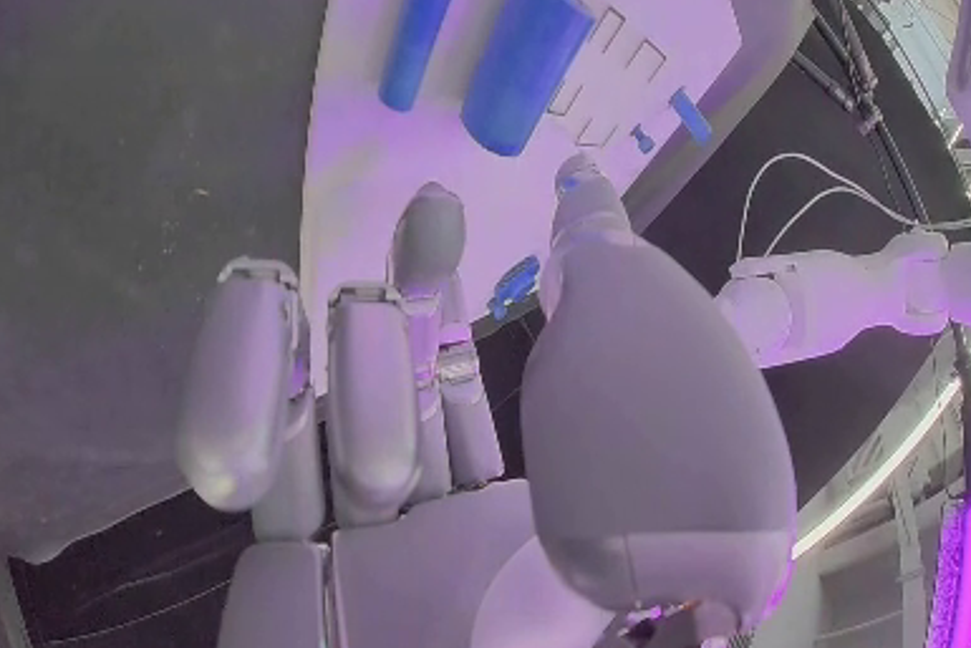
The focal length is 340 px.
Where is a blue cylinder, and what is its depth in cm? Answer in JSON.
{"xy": [543, 23], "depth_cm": 10.3}
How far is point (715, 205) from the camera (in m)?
0.708
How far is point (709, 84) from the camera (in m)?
0.305
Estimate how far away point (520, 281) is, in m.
0.370
